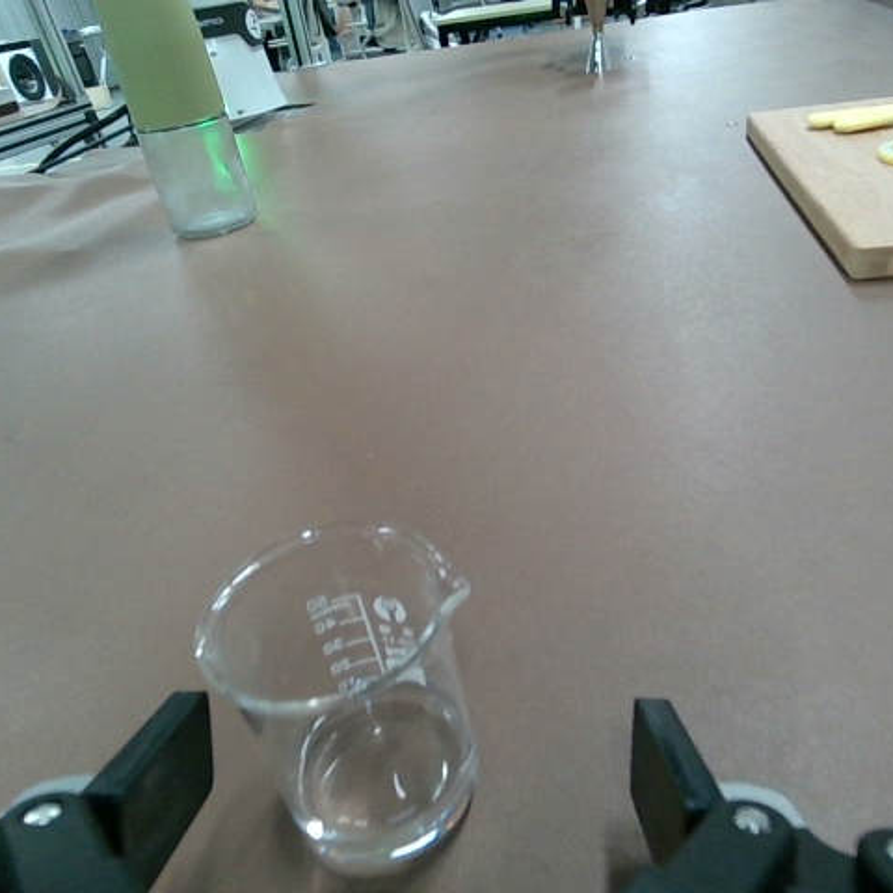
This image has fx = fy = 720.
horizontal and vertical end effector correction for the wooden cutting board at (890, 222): right: 22 centimeters, up: 15 centimeters
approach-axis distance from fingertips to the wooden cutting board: 22 centimeters
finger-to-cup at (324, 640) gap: 3 centimeters
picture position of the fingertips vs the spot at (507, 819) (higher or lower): higher
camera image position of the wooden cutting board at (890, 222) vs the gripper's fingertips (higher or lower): higher
